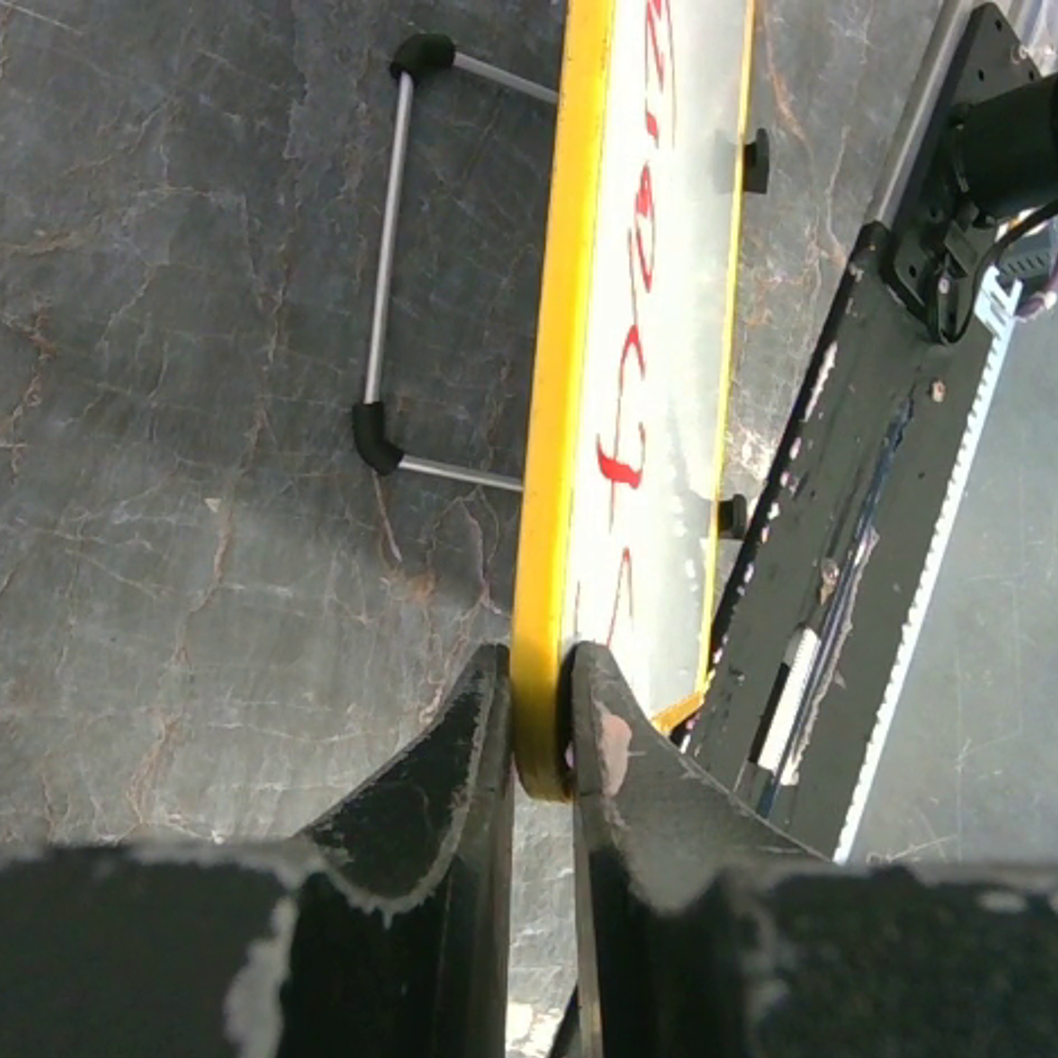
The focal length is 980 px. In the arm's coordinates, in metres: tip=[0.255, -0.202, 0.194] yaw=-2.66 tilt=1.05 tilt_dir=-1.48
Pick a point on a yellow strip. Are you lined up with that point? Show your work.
Yellow strip: pixel (535, 558)
Going straight down, the gripper lands at: (222, 631)
Error right in the picture ≈ -0.012 m (measured parallel to the ground, though from here the point appears right of the landing spot)
Error up in the picture ≈ 0.016 m
Picture right, in the arm's axes = (cos(yaw), sin(yaw)) = (cos(-2.66), sin(-2.66)) = (-0.886, -0.463)
Picture up, in the arm's axes = (-sin(yaw), cos(yaw)) = (0.463, -0.886)
Move = error right × picture right + error up × picture up = -0.012 × (-0.886, -0.463) + 0.016 × (0.463, -0.886) = (0.018, -0.009) m
Goal = tip + move = (0.255, -0.202) + (0.018, -0.009) = (0.273, -0.211) m
Length of the move = √(0.018² + (-0.009)²) = 0.02012 m
Lined up (within 0.02 m)? 0.02012 ≥ 0.02, so no
